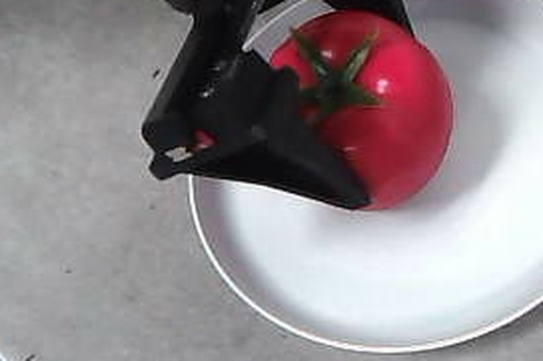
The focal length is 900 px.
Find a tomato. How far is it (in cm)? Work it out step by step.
Position in the image: (376, 88)
Edge pixels: (321, 17), (432, 177)
Apparent size = √((432 − 321)² + (177 − 17)²) = 195 px
Physical size ≈ 7.7 cm
Depth = focal length × physical size ÷ apparent size = 900 × 7.7 ÷ 195 = 35.5 cm
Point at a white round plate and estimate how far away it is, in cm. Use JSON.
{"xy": [428, 274], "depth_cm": 36.8}
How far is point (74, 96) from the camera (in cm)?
47.0
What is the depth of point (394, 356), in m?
0.36
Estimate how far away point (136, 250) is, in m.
0.42
